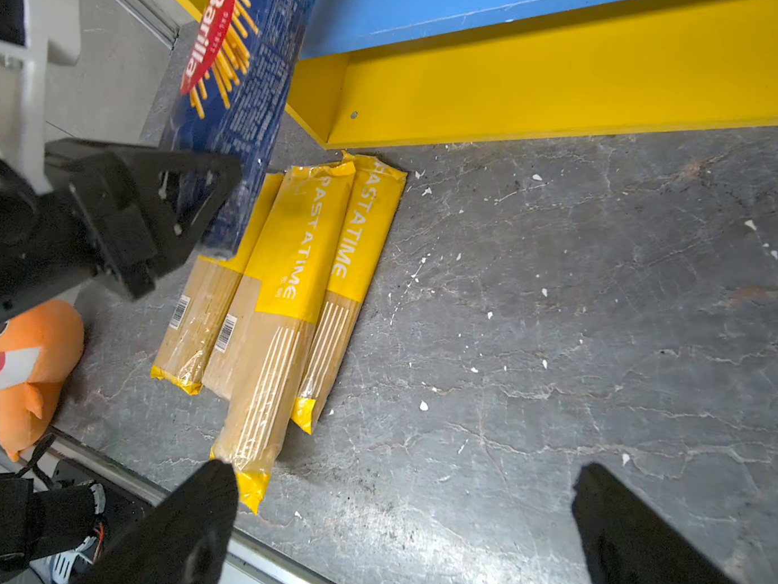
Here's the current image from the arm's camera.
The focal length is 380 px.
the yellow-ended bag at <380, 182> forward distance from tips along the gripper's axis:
13 inches
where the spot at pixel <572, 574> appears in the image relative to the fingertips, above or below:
Below
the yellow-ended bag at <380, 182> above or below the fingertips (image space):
Above
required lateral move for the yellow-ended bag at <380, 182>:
Left
